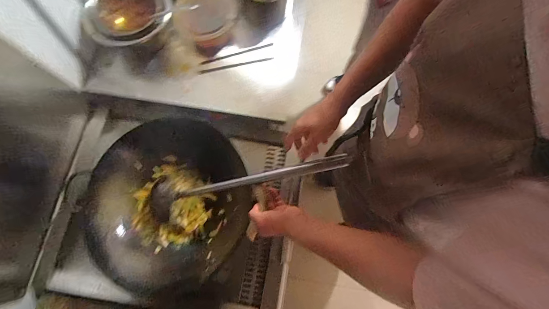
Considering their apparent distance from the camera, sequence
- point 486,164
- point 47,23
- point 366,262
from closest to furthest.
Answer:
point 486,164
point 366,262
point 47,23

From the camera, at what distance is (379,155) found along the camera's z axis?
1.305 ft

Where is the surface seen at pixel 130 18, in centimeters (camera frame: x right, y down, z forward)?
(-40.5, -38.4, 76.3)

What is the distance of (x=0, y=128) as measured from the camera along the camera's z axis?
0.828m

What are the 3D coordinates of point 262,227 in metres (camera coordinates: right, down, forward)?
(-0.024, 0.151, 0.557)

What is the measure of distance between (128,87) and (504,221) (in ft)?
2.930

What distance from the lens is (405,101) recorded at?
0.346m

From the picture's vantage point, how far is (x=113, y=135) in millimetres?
866

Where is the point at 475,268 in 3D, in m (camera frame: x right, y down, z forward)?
(0.185, 0.105, 0.250)

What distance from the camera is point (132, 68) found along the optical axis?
839mm

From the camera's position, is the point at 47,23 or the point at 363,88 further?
the point at 47,23

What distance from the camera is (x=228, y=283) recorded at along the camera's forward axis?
77.1cm

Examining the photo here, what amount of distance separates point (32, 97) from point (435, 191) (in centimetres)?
111.6

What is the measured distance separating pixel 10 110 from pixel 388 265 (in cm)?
112.1

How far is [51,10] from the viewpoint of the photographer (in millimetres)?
655

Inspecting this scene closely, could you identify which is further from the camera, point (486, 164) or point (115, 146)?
point (115, 146)

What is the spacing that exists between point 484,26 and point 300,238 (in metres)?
0.429

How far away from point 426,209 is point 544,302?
11.2cm

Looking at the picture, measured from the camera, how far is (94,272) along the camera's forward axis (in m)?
0.761

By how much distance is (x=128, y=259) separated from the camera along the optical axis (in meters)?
0.673

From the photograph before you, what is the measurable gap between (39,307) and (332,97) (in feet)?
3.035

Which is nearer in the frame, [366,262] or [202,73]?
[366,262]

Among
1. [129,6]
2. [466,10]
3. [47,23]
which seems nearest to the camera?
[466,10]
